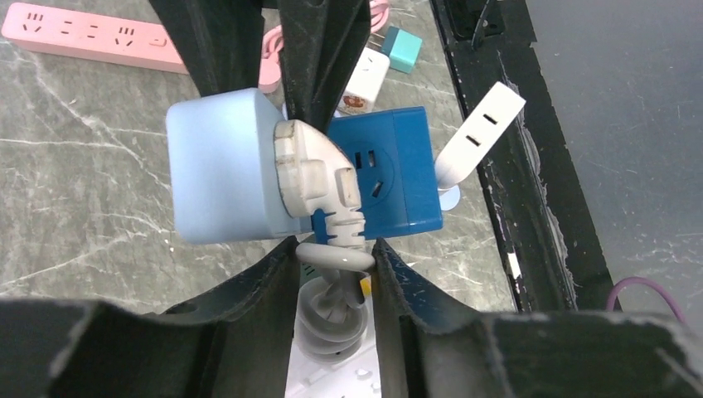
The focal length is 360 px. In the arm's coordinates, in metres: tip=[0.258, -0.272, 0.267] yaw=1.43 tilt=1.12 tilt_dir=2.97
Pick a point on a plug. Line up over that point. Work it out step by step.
Plug: at (313, 176)
Spot straight below the gripper: (336, 243)
Gap right in the picture ≈ -0.008 m
Gap up in the picture ≈ 0.016 m
Picture right, in the arm's axes = (cos(yaw), sin(yaw)) = (cos(1.43), sin(1.43)) = (0.140, 0.990)
Picture up, in the arm's axes = (-sin(yaw), cos(yaw)) = (-0.990, 0.140)
Move = gap right × picture right + gap up × picture up = -0.008 × (0.140, 0.990) + 0.016 × (-0.990, 0.140) = (-0.017, -0.006) m
Target = tip + move = (0.258, -0.272) + (-0.017, -0.006) = (0.241, -0.278) m
Length of the move = √((-0.017)² + (-0.006)²) = 0.018 m
Already lined up (within 0.02 m)? 0.018 < 0.02, so yes
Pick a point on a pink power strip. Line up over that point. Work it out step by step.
Pink power strip: at (91, 37)
Spot straight below the gripper: (336, 243)
Gap right in the picture ≈ -0.271 m
Gap up in the picture ≈ 0.242 m
Picture right, in the arm's axes = (cos(yaw), sin(yaw)) = (cos(1.43), sin(1.43)) = (0.140, 0.990)
Picture up, in the arm's axes = (-sin(yaw), cos(yaw)) = (-0.990, 0.140)
Move = gap right × picture right + gap up × picture up = -0.271 × (0.140, 0.990) + 0.242 × (-0.990, 0.140) = (-0.278, -0.234) m
Target = tip + move = (0.258, -0.272) + (-0.278, -0.234) = (-0.020, -0.506) m
Length of the move = √((-0.278)² + (-0.234)²) = 0.363 m
Already lined up (within 0.02 m)? 0.363 ≥ 0.02, so no
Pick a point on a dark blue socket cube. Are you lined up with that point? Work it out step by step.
Dark blue socket cube: at (390, 174)
Spot straight below the gripper: (336, 243)
Gap right in the picture ≈ 0.024 m
Gap up in the picture ≈ 0.032 m
Picture right, in the arm's axes = (cos(yaw), sin(yaw)) = (cos(1.43), sin(1.43)) = (0.140, 0.990)
Picture up, in the arm's axes = (-sin(yaw), cos(yaw)) = (-0.990, 0.140)
Move = gap right × picture right + gap up × picture up = 0.024 × (0.140, 0.990) + 0.032 × (-0.990, 0.140) = (-0.028, 0.028) m
Target = tip + move = (0.258, -0.272) + (-0.028, 0.028) = (0.230, -0.244) m
Length of the move = √((-0.028)² + 0.028²) = 0.040 m
Lined up (within 0.02 m)? 0.040 ≥ 0.02, so no
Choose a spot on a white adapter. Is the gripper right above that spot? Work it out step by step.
White adapter: at (365, 79)
Spot straight below the gripper: (336, 243)
Gap right in the picture ≈ 0.031 m
Gap up in the picture ≈ 0.198 m
Picture right, in the arm's axes = (cos(yaw), sin(yaw)) = (cos(1.43), sin(1.43)) = (0.140, 0.990)
Picture up, in the arm's axes = (-sin(yaw), cos(yaw)) = (-0.990, 0.140)
Move = gap right × picture right + gap up × picture up = 0.031 × (0.140, 0.990) + 0.198 × (-0.990, 0.140) = (-0.192, 0.058) m
Target = tip + move = (0.258, -0.272) + (-0.192, 0.058) = (0.066, -0.214) m
Length of the move = √((-0.192)² + 0.058²) = 0.201 m
Lined up (within 0.02 m)? 0.201 ≥ 0.02, so no
